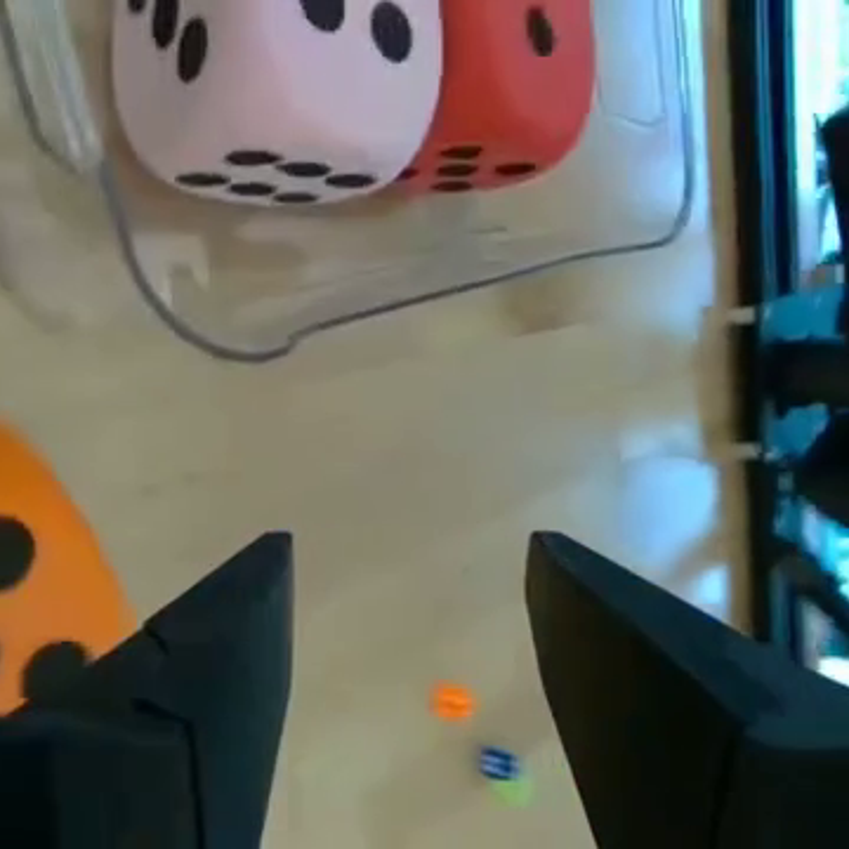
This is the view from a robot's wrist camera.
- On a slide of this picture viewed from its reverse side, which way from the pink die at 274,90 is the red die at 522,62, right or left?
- left
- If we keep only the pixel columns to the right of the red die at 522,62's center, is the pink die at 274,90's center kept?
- no
